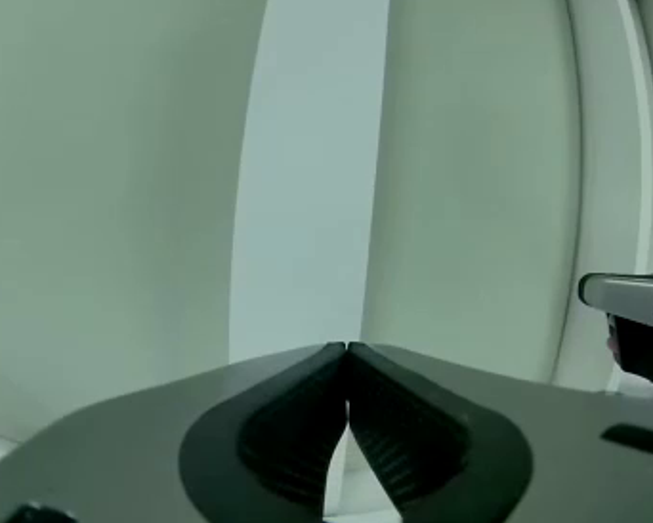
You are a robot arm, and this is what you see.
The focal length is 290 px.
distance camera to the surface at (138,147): 49 cm
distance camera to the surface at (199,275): 57 cm
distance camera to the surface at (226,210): 55 cm
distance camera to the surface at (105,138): 47 cm
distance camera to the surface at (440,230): 66 cm
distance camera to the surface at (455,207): 66 cm
